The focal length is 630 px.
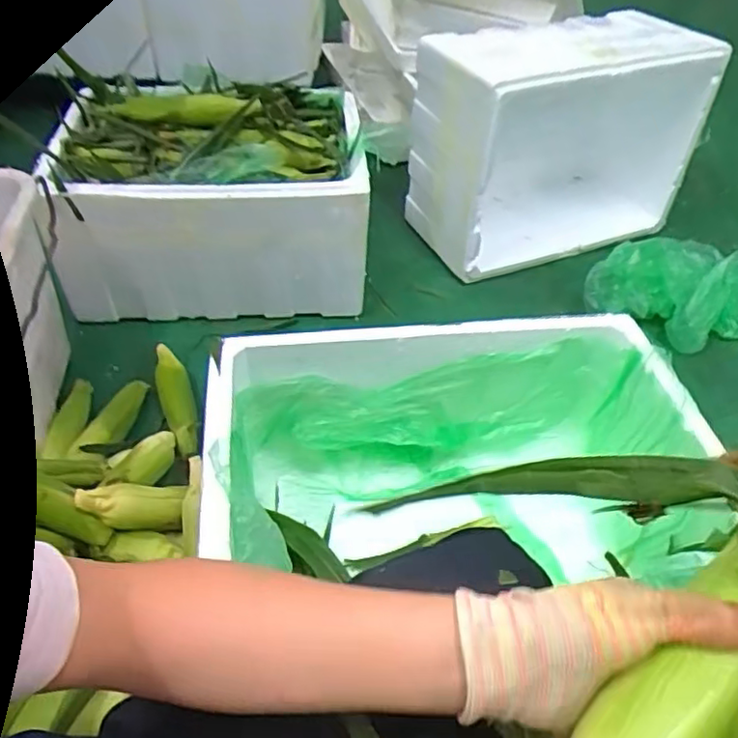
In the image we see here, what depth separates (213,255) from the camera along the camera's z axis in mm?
1133

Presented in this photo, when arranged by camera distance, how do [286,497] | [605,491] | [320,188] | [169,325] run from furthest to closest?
[169,325], [320,188], [286,497], [605,491]

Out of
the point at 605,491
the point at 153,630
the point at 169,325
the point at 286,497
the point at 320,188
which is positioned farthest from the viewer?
the point at 169,325

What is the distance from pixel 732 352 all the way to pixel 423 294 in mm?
667

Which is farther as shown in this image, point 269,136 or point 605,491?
point 269,136

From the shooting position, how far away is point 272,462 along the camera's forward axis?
972mm

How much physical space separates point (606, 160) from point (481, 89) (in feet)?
1.633

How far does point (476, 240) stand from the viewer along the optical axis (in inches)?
51.66

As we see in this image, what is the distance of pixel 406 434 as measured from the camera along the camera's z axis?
0.947 metres

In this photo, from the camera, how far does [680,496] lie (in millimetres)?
401

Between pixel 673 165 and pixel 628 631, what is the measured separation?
1.418 metres

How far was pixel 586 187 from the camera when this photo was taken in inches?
62.11

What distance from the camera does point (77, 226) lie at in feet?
3.557

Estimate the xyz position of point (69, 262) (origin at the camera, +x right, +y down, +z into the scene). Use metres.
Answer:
(-0.543, -0.193, 1.150)

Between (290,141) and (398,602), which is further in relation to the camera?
(290,141)

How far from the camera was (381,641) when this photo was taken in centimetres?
32.5

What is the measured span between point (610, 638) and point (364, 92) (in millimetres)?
1684

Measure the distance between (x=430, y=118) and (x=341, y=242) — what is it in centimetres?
35.3

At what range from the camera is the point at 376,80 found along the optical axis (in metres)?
1.652

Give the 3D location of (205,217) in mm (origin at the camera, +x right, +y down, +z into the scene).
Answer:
(-280, -259, 1086)

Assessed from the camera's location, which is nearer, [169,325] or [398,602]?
[398,602]

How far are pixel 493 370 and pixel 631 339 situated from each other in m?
0.197

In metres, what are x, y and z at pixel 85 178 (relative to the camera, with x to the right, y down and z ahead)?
(-0.474, -0.319, 1.062)
